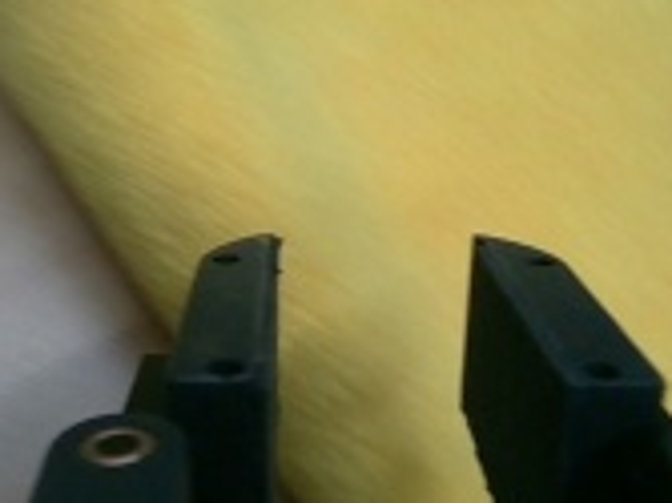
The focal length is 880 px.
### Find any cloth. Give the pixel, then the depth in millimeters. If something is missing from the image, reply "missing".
(480,82), 183 millimeters

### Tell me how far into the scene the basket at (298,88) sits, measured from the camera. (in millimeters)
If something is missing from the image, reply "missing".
missing

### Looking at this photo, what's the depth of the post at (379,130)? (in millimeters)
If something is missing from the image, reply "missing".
missing

